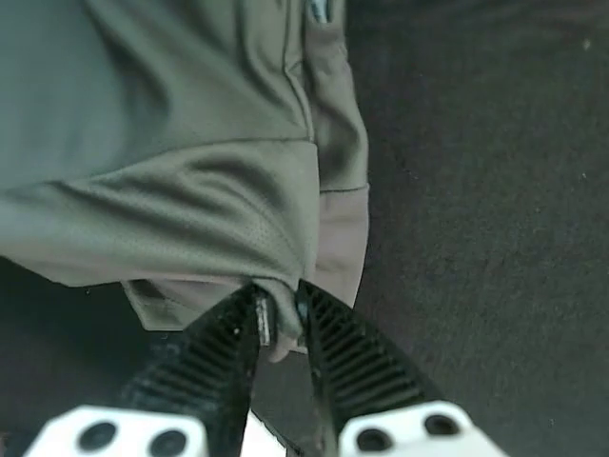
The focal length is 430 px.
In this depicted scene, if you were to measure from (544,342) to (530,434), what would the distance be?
2.82 inches

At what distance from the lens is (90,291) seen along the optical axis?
0.726 ft

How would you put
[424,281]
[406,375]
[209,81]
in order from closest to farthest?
[406,375]
[209,81]
[424,281]

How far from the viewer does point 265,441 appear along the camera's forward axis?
0.267 metres

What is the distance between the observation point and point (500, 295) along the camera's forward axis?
212mm

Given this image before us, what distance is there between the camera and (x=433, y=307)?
0.217 m

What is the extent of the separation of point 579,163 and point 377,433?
158 mm

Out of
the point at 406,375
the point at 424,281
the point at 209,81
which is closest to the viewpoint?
the point at 406,375

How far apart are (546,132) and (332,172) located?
8.9 cm

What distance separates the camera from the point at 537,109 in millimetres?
171

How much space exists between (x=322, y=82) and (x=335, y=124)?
1.6 centimetres

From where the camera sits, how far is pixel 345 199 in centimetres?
17.4

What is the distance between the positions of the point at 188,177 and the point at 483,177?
0.400ft

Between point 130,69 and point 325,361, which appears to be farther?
point 130,69

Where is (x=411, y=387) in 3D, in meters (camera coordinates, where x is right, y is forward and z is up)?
(0.020, 0.088, -0.032)

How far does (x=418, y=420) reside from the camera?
0.077 metres

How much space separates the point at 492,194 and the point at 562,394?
135mm

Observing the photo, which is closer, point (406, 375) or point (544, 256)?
point (406, 375)

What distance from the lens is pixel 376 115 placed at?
0.174m

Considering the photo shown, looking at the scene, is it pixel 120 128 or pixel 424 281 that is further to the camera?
pixel 424 281

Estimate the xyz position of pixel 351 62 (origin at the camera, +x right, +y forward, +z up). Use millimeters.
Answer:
(14, 165, 64)

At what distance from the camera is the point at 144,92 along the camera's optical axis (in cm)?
15.0

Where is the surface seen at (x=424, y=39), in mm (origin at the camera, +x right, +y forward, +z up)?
(41, 160, 70)
